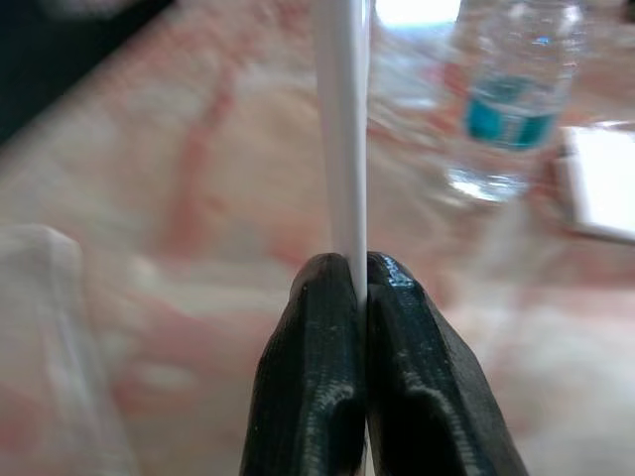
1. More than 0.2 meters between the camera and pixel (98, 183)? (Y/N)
Y
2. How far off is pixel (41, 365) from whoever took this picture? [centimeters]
18.0 centimeters
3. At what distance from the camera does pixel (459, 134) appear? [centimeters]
24.0 centimeters
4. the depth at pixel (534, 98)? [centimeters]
21.1 centimeters
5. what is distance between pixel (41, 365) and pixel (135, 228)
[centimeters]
9.1 centimeters
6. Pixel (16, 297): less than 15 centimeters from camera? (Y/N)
N
